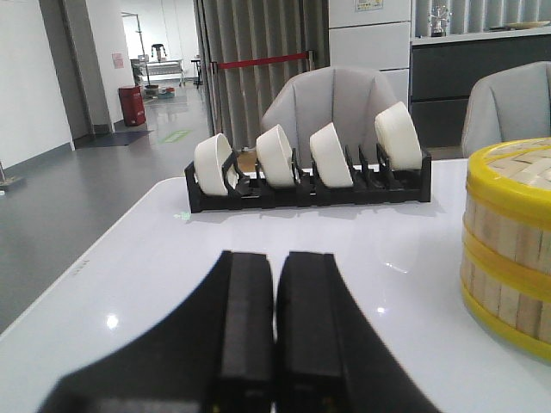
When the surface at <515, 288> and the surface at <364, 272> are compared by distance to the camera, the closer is the surface at <515, 288>.
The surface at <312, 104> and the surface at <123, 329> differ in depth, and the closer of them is the surface at <123, 329>.
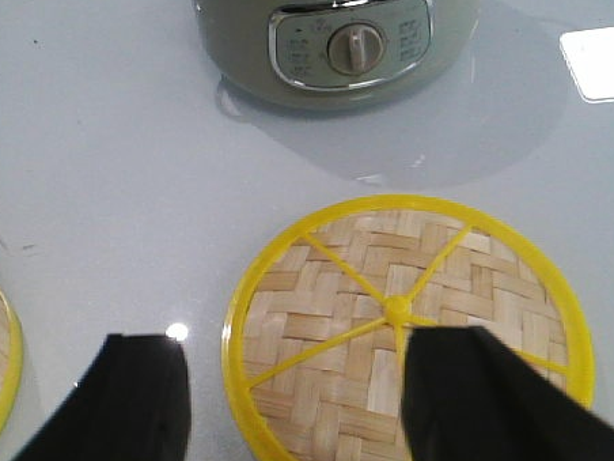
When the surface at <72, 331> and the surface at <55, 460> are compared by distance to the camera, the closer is the surface at <55, 460>.
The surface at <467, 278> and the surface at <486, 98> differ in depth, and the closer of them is the surface at <467, 278>.
